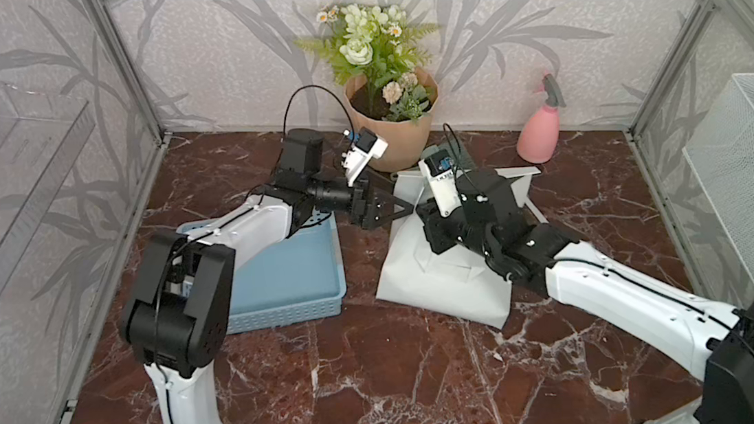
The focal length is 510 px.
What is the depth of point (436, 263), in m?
0.86
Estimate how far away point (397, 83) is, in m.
1.04
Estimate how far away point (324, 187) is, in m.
0.81
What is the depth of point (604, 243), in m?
1.03
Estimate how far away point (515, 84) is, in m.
1.19
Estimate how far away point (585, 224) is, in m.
1.06
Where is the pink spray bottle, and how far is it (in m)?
(538, 143), 1.146 m
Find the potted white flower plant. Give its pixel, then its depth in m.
(378, 52), 0.943 m
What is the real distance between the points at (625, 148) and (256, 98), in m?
0.90
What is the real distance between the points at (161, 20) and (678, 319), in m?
1.02
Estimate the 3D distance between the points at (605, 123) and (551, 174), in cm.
25.1
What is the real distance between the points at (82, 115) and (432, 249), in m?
0.56
